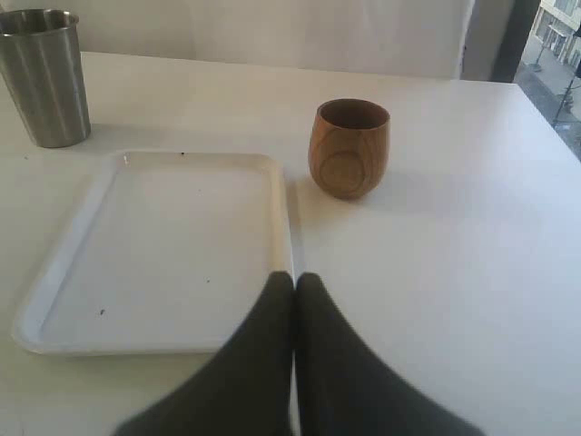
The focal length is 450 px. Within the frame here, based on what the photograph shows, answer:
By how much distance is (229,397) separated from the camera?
0.209 ft

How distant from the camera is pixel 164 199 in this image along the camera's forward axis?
43.7cm

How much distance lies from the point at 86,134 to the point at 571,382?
1.709 feet

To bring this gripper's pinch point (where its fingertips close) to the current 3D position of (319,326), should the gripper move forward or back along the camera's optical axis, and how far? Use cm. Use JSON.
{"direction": "back", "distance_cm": 3.2}

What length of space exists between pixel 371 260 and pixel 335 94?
14.31 inches

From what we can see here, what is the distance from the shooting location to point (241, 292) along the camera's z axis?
1.126ft

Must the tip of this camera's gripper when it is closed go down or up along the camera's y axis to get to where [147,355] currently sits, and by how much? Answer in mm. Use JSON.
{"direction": "down", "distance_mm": 70}

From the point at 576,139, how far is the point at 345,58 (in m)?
1.586

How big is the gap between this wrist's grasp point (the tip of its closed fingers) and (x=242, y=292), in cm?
22.9

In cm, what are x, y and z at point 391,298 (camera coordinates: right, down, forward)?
(7.9, 7.7, 34.7)

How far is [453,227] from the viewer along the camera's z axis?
423mm

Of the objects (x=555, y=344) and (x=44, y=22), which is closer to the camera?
(x=555, y=344)

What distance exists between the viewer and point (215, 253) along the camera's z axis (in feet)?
1.236

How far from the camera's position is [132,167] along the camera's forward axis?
18.96 inches

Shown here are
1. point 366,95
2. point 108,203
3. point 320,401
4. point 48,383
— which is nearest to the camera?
point 320,401

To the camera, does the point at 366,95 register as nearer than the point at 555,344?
No

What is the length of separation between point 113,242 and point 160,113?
26.3 centimetres

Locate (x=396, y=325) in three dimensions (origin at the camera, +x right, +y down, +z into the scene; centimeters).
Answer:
(7.8, 9.2, 32.6)

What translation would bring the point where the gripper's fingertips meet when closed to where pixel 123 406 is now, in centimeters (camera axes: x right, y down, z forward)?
(-10.0, 9.0, 14.8)

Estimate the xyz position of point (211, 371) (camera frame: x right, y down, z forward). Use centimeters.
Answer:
(-1.3, 2.8, 7.2)

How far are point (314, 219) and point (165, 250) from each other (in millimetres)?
138

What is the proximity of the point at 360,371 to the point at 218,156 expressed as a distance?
0.438 m

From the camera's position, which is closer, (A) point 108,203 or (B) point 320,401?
(B) point 320,401

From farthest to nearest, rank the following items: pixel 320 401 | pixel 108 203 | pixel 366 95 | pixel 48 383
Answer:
pixel 366 95 > pixel 108 203 > pixel 48 383 > pixel 320 401

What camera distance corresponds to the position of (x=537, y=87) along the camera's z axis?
2301 millimetres

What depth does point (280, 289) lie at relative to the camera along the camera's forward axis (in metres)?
0.105

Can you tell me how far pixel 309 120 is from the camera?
0.601 m
